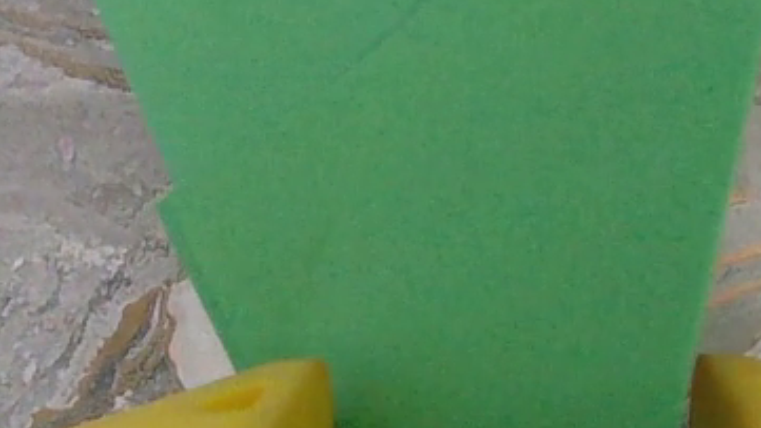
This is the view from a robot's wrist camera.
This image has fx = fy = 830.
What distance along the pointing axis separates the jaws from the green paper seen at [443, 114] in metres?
0.016 metres along the approach axis.
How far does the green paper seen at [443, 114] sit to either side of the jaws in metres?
0.007 metres left, more or less.
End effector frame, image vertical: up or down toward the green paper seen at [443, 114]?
Up, in the image.
